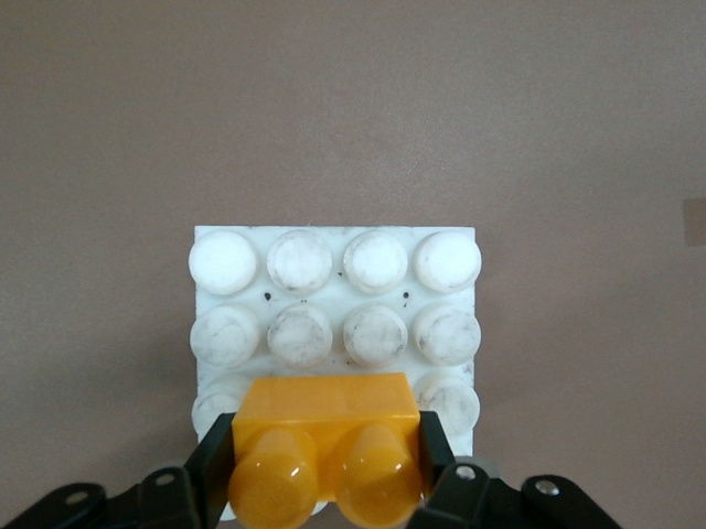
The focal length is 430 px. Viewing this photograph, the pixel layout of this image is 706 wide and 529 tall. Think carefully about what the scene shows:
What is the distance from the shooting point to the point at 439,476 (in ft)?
0.389

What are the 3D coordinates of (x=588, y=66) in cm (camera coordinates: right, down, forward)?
(11.3, -9.9, 20.6)

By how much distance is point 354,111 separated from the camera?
19.8cm

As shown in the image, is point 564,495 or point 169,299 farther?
point 169,299

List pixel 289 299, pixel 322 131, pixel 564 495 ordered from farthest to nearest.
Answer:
1. pixel 322 131
2. pixel 289 299
3. pixel 564 495

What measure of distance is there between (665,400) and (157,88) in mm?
288

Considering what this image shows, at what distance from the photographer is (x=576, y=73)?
20.6cm

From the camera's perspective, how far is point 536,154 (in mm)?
205

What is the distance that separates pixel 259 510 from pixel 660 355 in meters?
0.203

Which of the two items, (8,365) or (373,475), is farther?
(8,365)

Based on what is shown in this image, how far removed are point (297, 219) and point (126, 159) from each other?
0.081 metres

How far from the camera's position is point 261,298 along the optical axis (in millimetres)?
174

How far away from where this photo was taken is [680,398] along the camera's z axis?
21.4 centimetres

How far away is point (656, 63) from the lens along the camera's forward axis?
8.21 inches

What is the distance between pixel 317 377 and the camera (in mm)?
170

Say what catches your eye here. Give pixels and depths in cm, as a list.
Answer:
- yellow block [328, 446]: 14.1 cm

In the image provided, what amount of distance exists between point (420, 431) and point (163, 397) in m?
0.122

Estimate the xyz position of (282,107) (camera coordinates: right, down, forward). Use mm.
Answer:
(-34, -75, 196)
